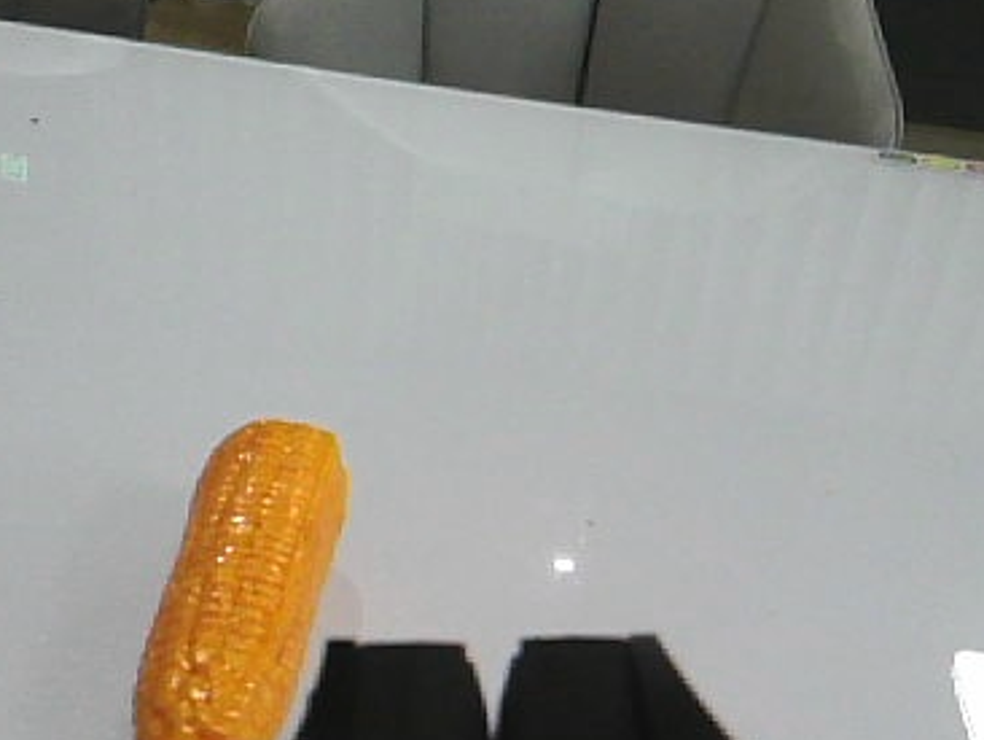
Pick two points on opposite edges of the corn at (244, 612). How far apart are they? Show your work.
True size ≈ 3.8 cm
Opposite edges: (164, 590), (306, 630)
Apparent size = √((306 − 164)² + (630 − 590)²) = 148 px
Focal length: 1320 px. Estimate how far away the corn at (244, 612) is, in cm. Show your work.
Distance from the camera = focal length × true size ÷ apparent size = 1320 × 3.8 ÷ 148 = 33.9 cm
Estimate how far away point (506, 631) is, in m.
0.398
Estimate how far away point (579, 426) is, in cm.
51.3
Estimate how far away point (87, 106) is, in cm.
77.3
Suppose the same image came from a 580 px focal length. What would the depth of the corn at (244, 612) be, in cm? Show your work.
Distance from the camera = focal length × true size ÷ apparent size = 580 × 3.8 ÷ 148 = 14.9 cm
